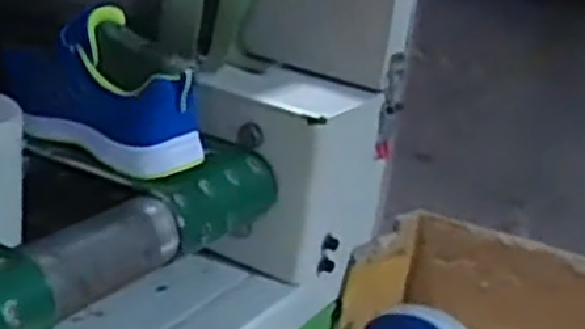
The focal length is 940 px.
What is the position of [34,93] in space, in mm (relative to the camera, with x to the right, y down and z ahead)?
(-220, -60, 797)

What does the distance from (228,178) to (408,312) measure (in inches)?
10.37

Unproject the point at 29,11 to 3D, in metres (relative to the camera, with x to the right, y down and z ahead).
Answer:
(-0.303, -0.176, 1.082)

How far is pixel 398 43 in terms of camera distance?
89.4 centimetres

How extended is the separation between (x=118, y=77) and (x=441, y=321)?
392 mm

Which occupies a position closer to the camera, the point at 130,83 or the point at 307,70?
the point at 130,83

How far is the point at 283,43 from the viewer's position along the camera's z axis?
92.9 cm

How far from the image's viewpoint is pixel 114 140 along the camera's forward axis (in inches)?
29.99

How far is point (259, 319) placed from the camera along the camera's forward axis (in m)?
0.811

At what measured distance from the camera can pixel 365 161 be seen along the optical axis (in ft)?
3.007

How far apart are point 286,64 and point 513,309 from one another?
397 mm

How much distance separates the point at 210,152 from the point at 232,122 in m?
0.054

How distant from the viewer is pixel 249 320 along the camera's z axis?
0.806 metres

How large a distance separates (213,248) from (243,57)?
0.188 metres

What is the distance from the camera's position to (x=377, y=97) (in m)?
0.886

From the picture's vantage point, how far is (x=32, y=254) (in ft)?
2.093

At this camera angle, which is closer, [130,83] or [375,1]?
[130,83]

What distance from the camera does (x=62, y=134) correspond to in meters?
0.786

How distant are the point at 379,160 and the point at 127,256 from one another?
337 mm

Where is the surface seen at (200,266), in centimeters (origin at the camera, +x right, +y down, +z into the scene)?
(-9.0, 9.9, 90.8)
